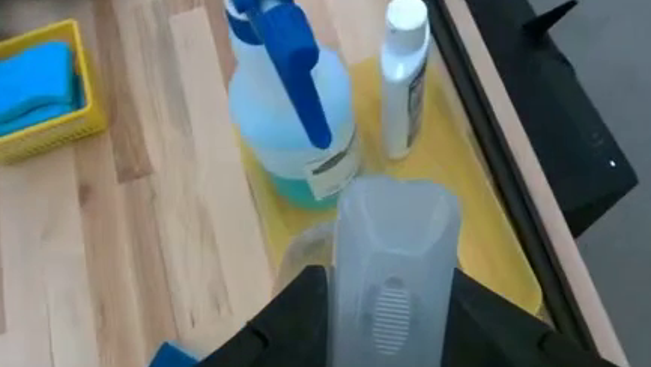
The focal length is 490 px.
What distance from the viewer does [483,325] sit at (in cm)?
7.5

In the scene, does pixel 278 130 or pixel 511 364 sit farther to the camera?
pixel 278 130

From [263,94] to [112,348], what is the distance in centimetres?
30.3

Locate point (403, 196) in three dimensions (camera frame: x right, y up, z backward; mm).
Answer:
(15, -2, -92)

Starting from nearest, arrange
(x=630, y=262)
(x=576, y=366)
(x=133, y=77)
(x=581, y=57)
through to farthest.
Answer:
(x=576, y=366) → (x=133, y=77) → (x=630, y=262) → (x=581, y=57)

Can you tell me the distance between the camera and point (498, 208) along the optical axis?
0.446 metres

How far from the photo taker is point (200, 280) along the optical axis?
1.520 ft

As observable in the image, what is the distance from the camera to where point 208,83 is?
1.755 feet

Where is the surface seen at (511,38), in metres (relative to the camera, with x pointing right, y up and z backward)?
(0.334, 0.259, -0.879)

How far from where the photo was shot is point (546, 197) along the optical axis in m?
0.444

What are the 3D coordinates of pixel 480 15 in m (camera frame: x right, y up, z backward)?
(0.285, 0.308, -0.906)

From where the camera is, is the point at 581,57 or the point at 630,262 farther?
the point at 581,57

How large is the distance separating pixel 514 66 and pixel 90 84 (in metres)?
0.680

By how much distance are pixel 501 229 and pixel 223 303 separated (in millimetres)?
265

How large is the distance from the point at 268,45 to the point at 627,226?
4.252 feet

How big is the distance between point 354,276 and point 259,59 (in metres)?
0.205

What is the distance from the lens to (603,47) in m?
1.364

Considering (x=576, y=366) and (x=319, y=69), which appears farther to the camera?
(x=319, y=69)

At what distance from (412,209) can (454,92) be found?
1.398 ft

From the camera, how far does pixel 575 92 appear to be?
829 mm

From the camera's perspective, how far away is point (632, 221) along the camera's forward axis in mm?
1201

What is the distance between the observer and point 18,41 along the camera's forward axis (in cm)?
51.0

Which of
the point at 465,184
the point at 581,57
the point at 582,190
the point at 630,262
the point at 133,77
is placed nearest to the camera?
the point at 465,184
